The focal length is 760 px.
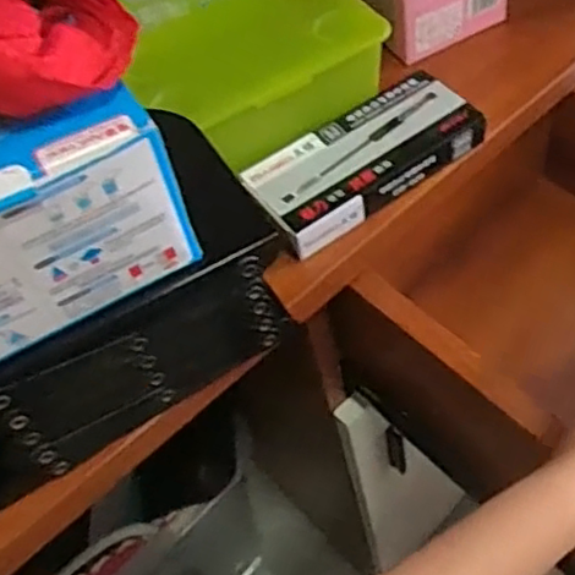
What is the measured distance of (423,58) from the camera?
0.558 metres

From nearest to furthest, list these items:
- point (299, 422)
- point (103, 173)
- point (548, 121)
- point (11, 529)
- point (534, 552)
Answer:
point (103, 173), point (534, 552), point (11, 529), point (548, 121), point (299, 422)

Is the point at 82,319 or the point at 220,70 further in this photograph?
the point at 220,70

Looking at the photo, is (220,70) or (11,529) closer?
(11,529)

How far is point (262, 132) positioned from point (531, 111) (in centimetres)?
20.0

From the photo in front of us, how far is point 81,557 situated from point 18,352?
1.645 feet

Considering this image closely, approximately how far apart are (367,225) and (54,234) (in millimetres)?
217

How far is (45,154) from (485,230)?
0.445m

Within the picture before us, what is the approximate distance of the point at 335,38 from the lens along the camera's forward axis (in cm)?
46.4

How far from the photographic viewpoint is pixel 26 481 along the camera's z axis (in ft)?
1.320

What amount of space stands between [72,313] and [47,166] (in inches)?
3.07

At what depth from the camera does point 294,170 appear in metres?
0.482

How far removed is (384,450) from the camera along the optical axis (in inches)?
29.03

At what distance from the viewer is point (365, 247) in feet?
1.566

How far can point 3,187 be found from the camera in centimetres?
29.0

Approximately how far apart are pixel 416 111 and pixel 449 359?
0.537 feet

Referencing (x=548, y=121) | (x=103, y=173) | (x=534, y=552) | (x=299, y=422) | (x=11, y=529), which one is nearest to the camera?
(x=103, y=173)

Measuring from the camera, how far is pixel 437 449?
25.16 inches

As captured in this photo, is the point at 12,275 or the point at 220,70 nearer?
the point at 12,275

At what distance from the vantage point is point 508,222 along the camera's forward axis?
2.173ft

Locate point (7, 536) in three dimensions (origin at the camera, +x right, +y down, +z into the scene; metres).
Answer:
(-0.131, 0.117, 0.407)

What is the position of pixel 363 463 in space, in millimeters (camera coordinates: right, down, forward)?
(74, 158, 721)

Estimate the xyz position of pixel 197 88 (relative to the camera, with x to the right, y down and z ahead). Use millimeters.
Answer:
(-53, -121, 456)
